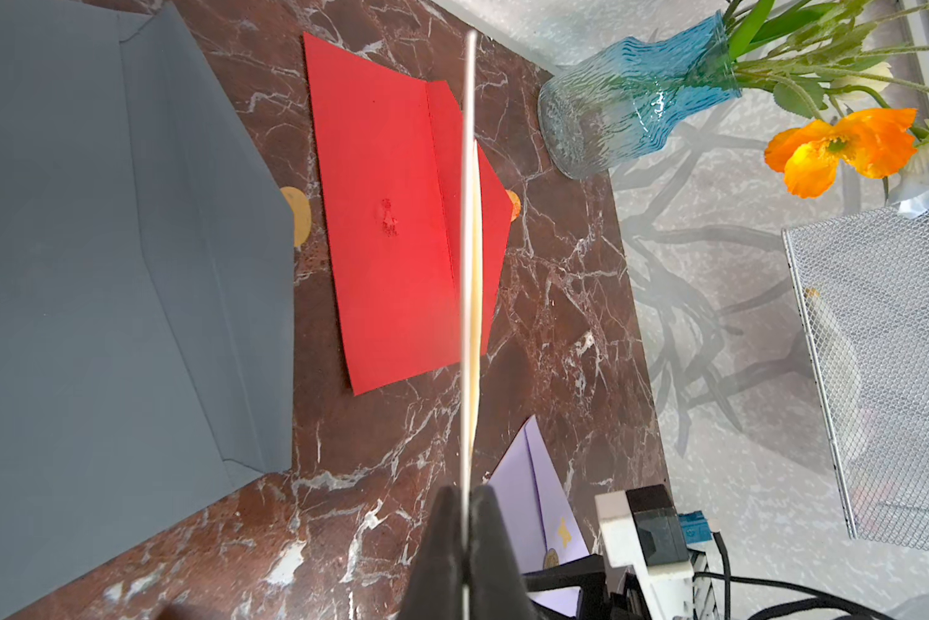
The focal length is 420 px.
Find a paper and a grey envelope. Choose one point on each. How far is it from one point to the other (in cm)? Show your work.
Paper: pixel (384, 116), depth ≈ 31.4 cm
Grey envelope: pixel (83, 215), depth ≈ 17.5 cm
Gap in the image plane ≈ 13.2 cm
Depth gap = 31.4 - 17.5 = 13.9 cm
Straight-line distance = √(gap in the image plane² + depth gap²) = √(13.2² + 13.9²) = 19.2 cm
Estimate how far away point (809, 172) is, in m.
0.282
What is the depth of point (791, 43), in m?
0.376
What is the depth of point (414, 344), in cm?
29.8
